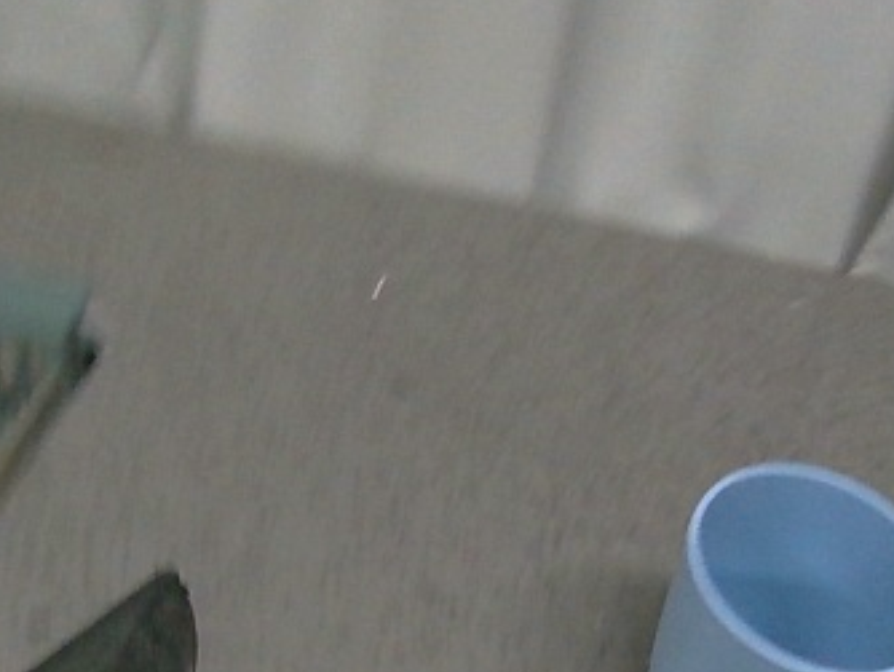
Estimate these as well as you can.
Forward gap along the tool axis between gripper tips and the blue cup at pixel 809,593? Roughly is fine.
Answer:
21 cm
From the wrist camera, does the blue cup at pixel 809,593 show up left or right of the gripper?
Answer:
Right
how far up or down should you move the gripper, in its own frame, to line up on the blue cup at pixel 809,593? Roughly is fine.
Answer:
17 cm down
